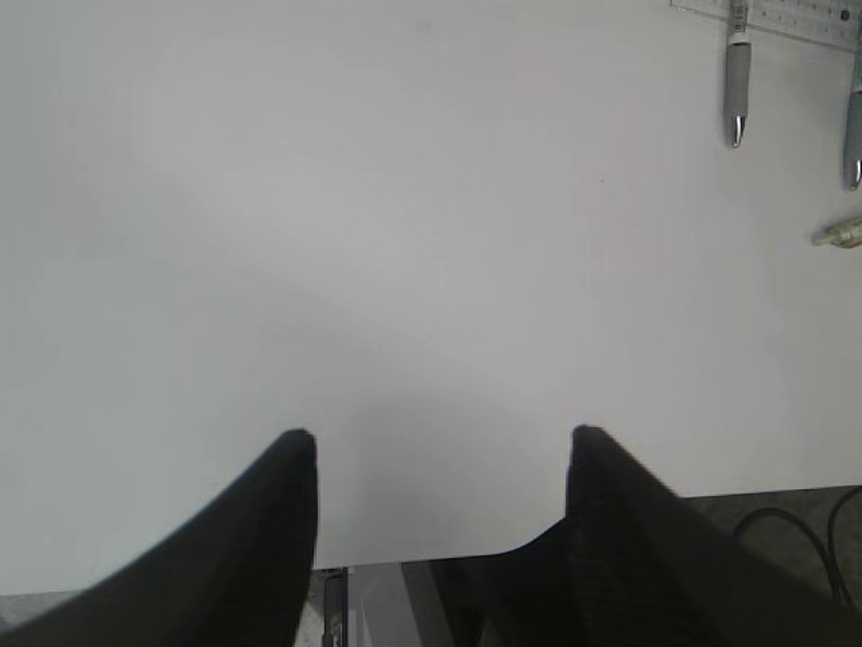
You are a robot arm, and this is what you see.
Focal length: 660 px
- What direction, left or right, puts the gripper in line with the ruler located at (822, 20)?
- It's right for the ruler located at (822, 20).
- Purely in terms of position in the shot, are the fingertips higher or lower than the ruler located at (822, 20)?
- In the shot, the fingertips appear lower than the ruler located at (822, 20).
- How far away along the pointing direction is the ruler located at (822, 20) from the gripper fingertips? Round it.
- Approximately 31 cm.
